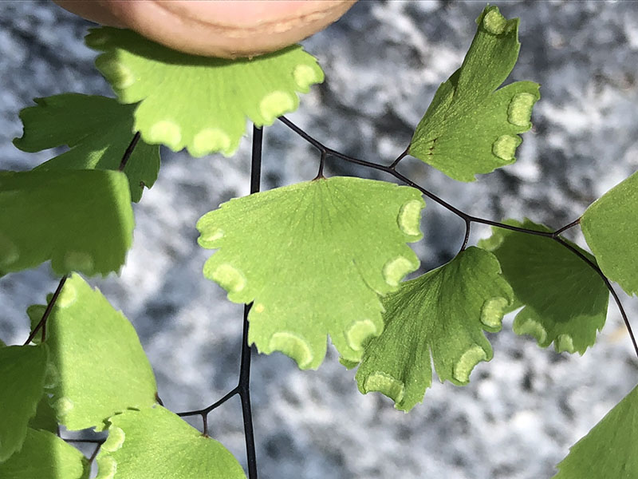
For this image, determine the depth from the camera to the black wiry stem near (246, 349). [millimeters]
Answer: 66mm.
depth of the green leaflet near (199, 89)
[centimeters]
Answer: 5.5cm.
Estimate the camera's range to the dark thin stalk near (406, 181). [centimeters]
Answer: 6.3cm.
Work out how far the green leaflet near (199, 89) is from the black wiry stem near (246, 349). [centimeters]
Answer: 2.1cm.
